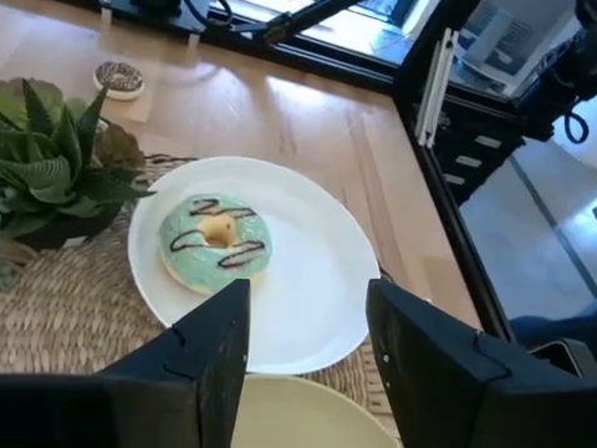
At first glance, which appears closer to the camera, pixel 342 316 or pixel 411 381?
pixel 411 381

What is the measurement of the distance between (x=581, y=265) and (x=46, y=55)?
1.778 m

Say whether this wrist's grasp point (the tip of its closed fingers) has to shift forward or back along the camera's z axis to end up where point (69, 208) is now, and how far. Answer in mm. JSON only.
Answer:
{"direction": "forward", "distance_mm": 103}

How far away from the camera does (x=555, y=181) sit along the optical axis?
6.481 feet

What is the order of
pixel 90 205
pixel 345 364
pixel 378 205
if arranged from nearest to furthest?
pixel 90 205 → pixel 345 364 → pixel 378 205

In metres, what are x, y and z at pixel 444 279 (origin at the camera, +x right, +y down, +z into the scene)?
(0.143, 0.055, 0.408)

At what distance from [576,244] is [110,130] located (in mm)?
1867

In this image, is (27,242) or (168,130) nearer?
(27,242)

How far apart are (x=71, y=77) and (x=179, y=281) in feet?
0.902

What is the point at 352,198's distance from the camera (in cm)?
43.9

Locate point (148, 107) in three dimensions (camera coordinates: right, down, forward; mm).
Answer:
(-158, -123, 412)

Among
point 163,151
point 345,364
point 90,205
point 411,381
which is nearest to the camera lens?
point 411,381

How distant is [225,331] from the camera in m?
0.073

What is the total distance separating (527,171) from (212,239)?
2016 millimetres

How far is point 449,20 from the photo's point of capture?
20.49 inches

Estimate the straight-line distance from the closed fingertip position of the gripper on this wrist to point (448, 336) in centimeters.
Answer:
4.5

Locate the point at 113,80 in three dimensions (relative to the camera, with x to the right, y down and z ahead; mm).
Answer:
(-188, -147, 395)

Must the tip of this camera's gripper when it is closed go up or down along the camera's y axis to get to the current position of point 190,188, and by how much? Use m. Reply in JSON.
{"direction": "up", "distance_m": 0.050}

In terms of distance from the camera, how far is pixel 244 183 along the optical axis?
1.212 ft

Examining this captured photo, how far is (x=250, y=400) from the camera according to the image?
0.241 m

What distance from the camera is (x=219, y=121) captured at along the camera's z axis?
444 mm

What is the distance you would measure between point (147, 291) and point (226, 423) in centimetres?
19.6

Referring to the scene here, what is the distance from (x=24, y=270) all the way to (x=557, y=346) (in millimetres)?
399

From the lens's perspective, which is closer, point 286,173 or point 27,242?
point 27,242

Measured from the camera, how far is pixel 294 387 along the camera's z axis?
249mm

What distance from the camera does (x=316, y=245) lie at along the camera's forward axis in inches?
14.18

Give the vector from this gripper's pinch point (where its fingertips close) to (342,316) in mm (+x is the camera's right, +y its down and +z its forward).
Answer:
(33, 51, 202)
